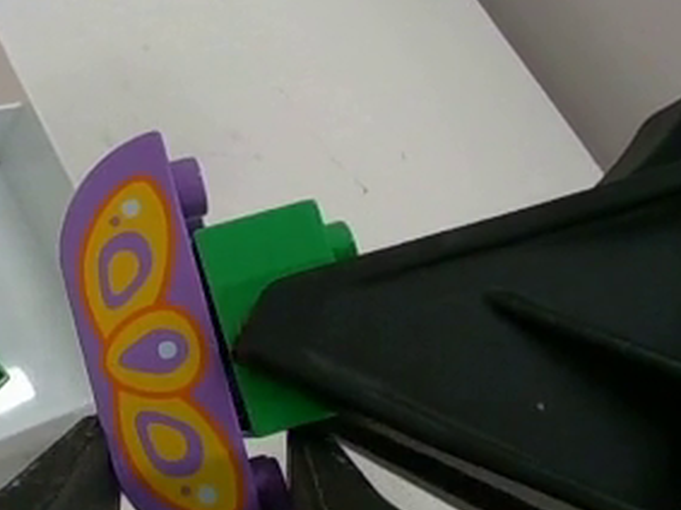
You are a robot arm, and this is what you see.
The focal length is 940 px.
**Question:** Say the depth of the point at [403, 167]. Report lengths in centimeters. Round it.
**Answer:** 46 cm.

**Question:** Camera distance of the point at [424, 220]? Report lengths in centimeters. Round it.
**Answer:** 45 cm.

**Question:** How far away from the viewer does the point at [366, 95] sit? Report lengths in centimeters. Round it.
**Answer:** 47 cm.

